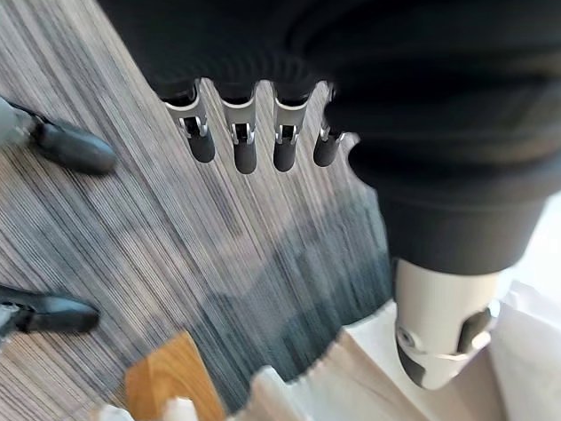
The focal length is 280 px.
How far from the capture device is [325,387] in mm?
317

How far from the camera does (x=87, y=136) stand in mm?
471

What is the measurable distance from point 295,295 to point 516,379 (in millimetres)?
479

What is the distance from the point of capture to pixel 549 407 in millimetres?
183

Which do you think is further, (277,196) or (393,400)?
(277,196)

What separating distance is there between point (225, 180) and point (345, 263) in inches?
14.68

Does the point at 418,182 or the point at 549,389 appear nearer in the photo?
the point at 418,182

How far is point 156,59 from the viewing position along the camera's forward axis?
7.5cm

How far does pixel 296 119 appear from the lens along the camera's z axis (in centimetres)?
15.0

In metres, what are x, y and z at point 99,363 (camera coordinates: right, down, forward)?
(-0.344, 0.293, 0.519)

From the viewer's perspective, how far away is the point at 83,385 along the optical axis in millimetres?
513

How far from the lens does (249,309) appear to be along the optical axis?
613 mm

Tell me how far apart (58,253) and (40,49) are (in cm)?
32.7

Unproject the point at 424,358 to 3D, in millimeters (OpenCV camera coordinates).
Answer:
(43, 44, 80)

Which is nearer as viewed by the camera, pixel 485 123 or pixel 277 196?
pixel 485 123

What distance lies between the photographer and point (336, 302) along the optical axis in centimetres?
72.4

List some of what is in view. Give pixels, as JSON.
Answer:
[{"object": "wooden bed leg", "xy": [171, 376]}]
